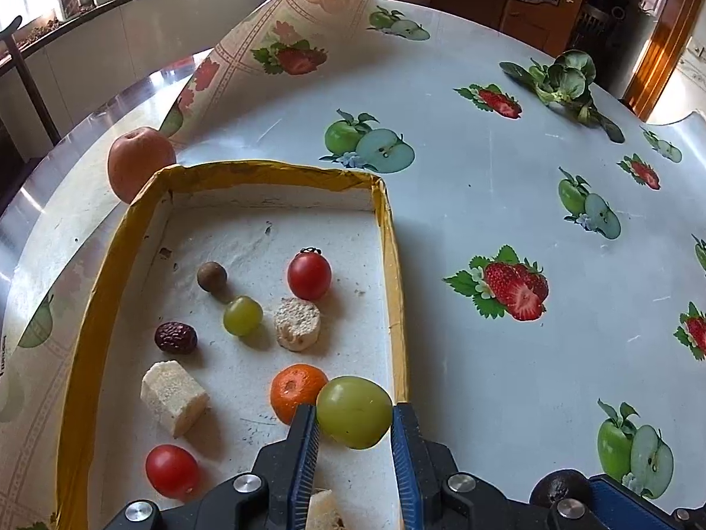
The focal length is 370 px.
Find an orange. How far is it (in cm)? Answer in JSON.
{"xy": [296, 392], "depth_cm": 18.9}
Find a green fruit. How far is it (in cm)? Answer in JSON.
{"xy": [354, 411], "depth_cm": 11.3}
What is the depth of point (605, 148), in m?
0.39
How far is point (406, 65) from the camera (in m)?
0.38
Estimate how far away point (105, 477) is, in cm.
17.6
